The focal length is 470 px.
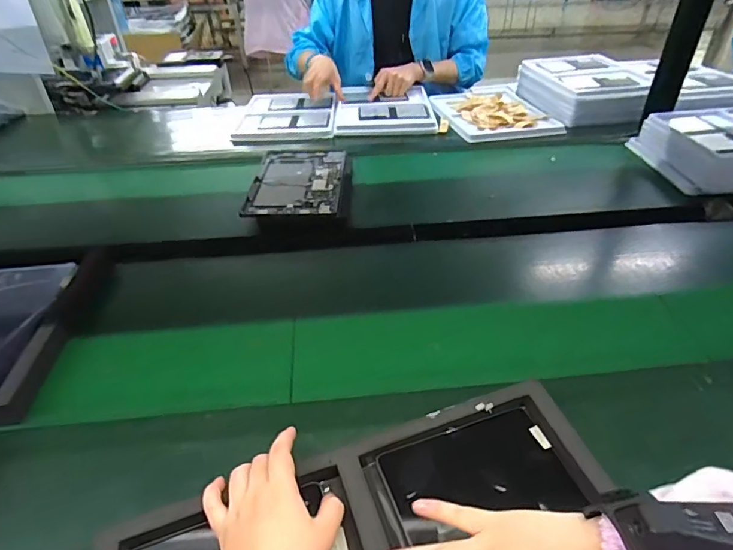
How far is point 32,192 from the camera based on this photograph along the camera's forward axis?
1011mm

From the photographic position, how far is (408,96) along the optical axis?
1286 mm

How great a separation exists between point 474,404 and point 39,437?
0.435 m

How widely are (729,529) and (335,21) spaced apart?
1.446 metres

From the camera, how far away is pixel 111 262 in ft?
2.382

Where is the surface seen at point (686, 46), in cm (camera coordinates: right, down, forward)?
(65.9, -47.1, 95.7)

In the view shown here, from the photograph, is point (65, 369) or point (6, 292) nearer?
point (65, 369)

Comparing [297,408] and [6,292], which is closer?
[297,408]

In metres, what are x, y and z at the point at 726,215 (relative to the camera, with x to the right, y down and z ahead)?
(0.623, -0.103, 0.803)

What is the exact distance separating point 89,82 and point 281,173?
2.620ft

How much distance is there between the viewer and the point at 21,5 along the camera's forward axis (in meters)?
1.116

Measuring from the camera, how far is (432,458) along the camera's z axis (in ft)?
1.463

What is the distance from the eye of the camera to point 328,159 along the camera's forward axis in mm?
955

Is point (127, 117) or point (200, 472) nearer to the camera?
point (200, 472)

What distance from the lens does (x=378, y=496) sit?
0.424 m

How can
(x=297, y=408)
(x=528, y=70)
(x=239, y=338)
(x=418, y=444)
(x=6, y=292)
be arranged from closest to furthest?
(x=418, y=444)
(x=297, y=408)
(x=239, y=338)
(x=6, y=292)
(x=528, y=70)

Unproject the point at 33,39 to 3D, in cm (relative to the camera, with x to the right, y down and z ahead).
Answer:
(-80.5, -56.8, 115.5)

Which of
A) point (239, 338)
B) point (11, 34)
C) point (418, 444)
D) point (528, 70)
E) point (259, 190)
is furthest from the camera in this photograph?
point (528, 70)

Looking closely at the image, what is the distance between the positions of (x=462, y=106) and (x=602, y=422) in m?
0.946

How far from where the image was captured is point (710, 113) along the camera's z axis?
1.004 metres

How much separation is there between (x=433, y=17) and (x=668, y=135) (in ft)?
2.354

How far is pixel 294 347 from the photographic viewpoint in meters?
0.591

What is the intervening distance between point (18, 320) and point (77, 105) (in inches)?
37.22
